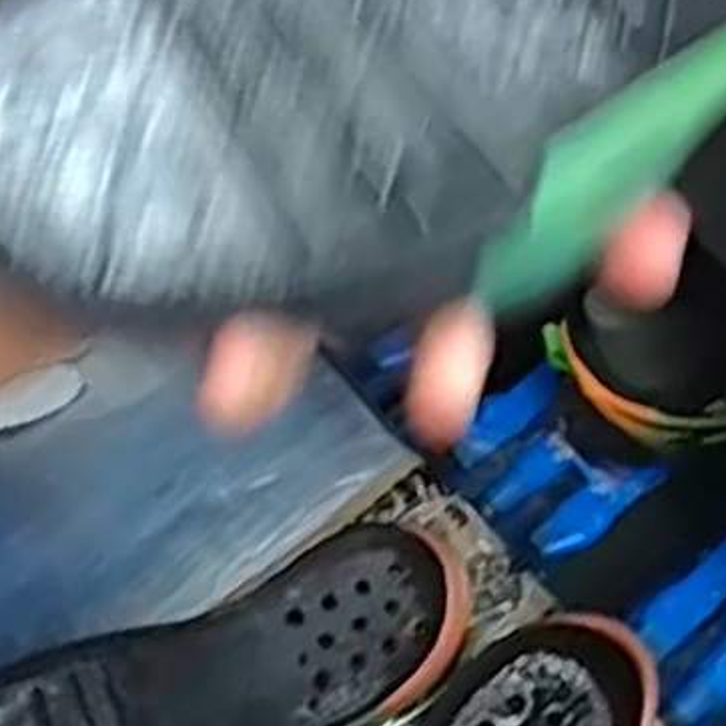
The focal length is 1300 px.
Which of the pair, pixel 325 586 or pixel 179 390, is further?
pixel 179 390

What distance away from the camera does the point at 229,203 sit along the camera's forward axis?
0.244m

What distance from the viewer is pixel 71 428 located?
71.9 centimetres

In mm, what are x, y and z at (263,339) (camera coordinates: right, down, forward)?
(-18, -4, 235)

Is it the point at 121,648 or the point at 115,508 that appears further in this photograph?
the point at 115,508

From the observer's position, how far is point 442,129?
9.91 inches

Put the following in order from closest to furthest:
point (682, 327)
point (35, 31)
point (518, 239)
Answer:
point (518, 239) < point (35, 31) < point (682, 327)

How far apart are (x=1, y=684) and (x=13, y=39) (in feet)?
1.442

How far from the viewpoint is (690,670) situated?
2.223ft

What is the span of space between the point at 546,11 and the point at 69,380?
1.685ft

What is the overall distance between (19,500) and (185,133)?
0.493 m

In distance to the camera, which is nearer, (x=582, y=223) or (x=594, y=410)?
(x=582, y=223)

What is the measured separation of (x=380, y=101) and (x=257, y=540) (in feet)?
1.494

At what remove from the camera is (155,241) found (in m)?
0.239

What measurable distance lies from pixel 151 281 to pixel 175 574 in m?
0.466

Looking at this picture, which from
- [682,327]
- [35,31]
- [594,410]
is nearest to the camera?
[35,31]

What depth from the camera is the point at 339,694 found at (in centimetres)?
62.4

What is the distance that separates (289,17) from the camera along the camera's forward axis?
0.855 ft

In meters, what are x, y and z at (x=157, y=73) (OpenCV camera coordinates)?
(-0.041, -0.057, 0.254)

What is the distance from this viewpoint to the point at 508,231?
0.227 meters

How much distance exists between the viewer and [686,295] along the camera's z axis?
0.603 metres

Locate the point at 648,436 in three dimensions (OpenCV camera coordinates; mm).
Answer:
(147, 37, 674)

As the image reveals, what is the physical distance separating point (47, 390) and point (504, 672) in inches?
11.31
